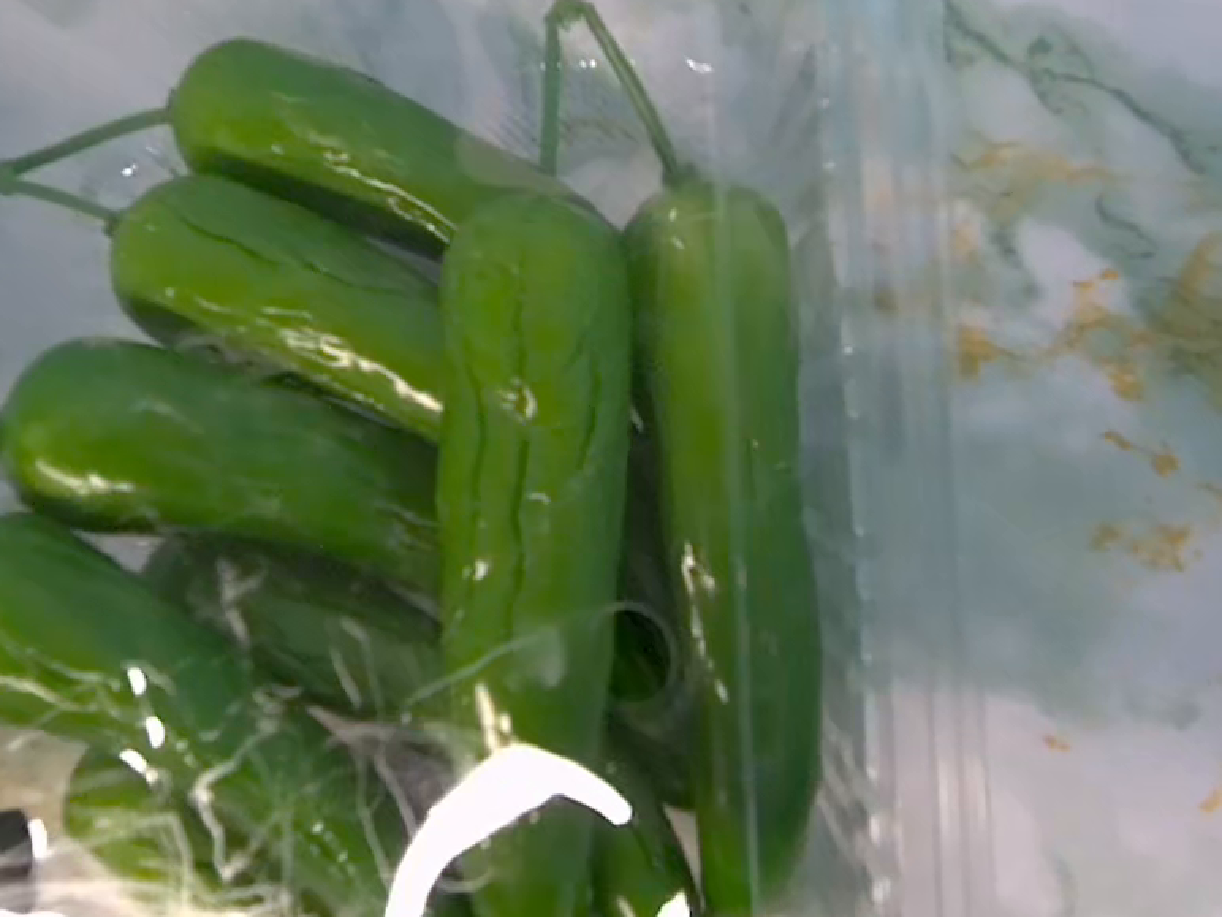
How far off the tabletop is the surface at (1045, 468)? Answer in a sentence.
Relative to the tabletop, the height of the surface at (1045, 468) is 0.0 centimeters.
